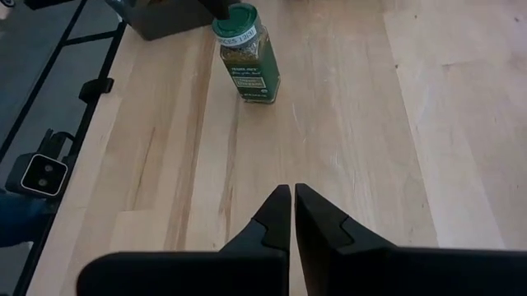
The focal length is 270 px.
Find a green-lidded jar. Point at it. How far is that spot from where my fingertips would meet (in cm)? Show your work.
Where the fingertips would meet: at (289, 193), depth ≈ 10.9 cm
Green-lidded jar: at (248, 54), depth ≈ 25.6 cm
Forward = object depth − fingertip depth = 25.6 − 10.9 = 14.7 cm
Right of the fingertips ≈ -2.6 cm
Down from the fingertips ≈ -10.9 cm
Distance = √(forward² + right² + down²) = √(14.7² + (-2.6)² + (-10.9)²) = 18.5 cm
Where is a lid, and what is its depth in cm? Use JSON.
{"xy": [235, 29], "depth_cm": 23.8}
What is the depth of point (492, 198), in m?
0.226
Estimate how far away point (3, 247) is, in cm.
33.2
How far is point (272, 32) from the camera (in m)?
0.381
